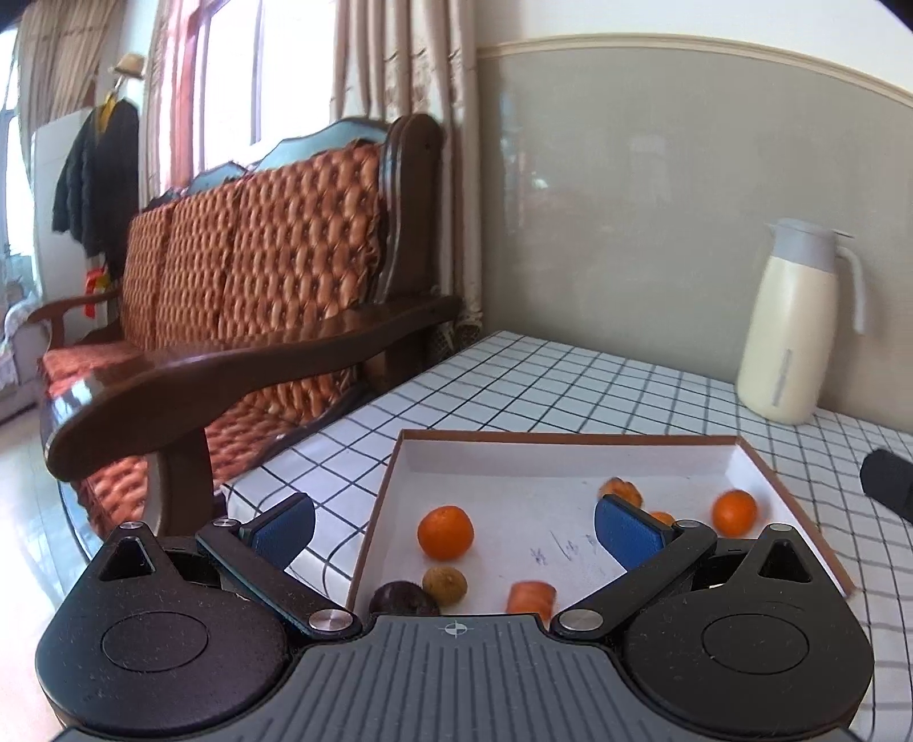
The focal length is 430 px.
Would a coin placed midway between the dark fruit located at <398, 599> and the cream thermos jug be on the left of the cream thermos jug in the photo?
yes
Would a gripper moving from the tangerine located at <445, 532> to the cream thermos jug need to go leftward in the frame?
no
Reading the image from its top edge downward, does the cream thermos jug come before the tangerine located at <445, 532>?
yes
Towing the dark fruit located at <398, 599> and the cream thermos jug away from the lens together, is the dark fruit located at <398, 599> the trailing one?
yes
Suppose we store range-from-camera for the cream thermos jug and the tangerine located at <445, 532>. Which gets the maximum of the two ranges, the cream thermos jug or the tangerine located at <445, 532>?
the cream thermos jug
